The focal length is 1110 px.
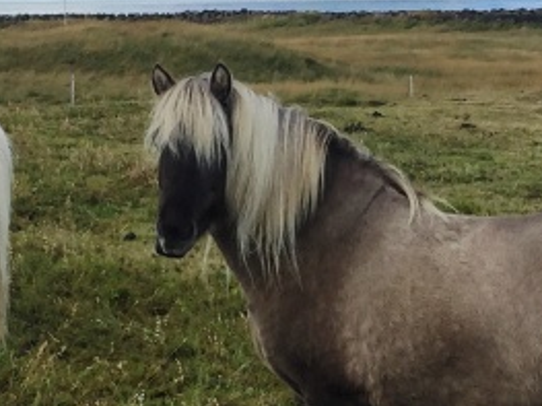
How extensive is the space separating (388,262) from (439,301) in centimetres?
31

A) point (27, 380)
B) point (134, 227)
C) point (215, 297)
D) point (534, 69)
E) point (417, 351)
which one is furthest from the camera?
point (534, 69)

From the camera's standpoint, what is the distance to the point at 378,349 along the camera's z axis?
490 centimetres

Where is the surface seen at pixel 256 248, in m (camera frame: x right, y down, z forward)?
(-0.07, 0.21, 5.13)

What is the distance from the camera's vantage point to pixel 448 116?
25.0 m

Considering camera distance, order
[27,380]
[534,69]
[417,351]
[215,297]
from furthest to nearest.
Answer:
1. [534,69]
2. [215,297]
3. [27,380]
4. [417,351]

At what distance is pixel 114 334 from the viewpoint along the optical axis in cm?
882

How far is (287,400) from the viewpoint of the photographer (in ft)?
25.0

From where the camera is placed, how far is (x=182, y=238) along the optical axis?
16.4 feet

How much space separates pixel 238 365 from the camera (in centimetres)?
825

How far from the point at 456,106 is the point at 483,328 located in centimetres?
2327

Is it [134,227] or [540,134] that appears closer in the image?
[134,227]

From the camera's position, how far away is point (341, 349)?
496 centimetres

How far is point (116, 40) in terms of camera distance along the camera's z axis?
38.1 metres

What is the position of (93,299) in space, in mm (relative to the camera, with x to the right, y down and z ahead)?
(-1510, 826, 9557)

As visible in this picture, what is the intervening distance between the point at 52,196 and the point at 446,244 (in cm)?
939

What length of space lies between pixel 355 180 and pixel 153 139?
0.96m

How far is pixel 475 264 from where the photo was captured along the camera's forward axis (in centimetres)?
484

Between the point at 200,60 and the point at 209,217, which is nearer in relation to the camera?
the point at 209,217

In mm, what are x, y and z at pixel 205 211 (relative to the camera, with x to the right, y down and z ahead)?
(-301, 38, 5120)

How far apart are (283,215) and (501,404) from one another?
50.4 inches

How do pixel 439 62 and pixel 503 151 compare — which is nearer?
pixel 503 151

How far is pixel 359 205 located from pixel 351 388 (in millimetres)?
846
